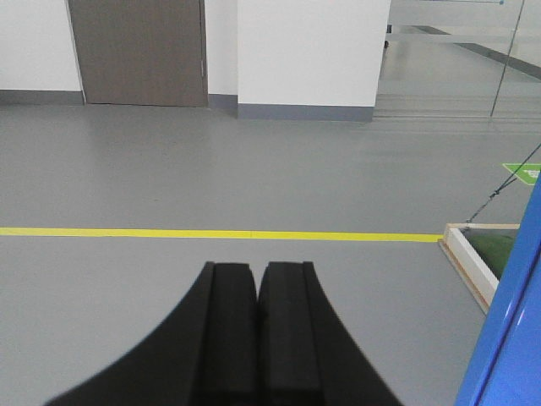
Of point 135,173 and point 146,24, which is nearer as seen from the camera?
point 135,173

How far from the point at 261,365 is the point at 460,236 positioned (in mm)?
1636

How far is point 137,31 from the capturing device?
9.447 feet

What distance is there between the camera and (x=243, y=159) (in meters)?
2.310

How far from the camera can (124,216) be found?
69.77 inches

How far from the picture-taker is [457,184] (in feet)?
6.835

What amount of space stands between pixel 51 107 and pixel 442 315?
2.872 metres

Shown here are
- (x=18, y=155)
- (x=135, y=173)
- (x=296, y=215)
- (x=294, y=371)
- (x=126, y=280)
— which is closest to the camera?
(x=294, y=371)

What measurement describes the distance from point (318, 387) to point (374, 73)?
2903 millimetres

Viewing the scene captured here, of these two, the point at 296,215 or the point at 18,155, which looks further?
the point at 18,155

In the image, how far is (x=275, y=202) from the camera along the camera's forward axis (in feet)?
6.221

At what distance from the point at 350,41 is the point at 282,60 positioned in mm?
444

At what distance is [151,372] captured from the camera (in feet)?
0.250

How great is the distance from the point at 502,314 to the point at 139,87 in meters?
2.915

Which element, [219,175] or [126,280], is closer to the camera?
[126,280]

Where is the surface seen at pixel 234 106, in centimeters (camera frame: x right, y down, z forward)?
(-19.0, -58.5, 310.5)

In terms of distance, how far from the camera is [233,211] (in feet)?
6.002

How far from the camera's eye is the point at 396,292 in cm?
139.4

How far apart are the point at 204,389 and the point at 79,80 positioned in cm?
330.6

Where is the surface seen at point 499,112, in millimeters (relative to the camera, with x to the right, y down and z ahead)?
(1709, -528, 3010)

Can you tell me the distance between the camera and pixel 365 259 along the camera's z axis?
154.7 cm

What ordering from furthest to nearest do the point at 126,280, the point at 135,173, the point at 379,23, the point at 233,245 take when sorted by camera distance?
the point at 379,23
the point at 135,173
the point at 233,245
the point at 126,280

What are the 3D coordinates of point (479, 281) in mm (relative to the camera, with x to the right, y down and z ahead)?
(718, 312, 1378)
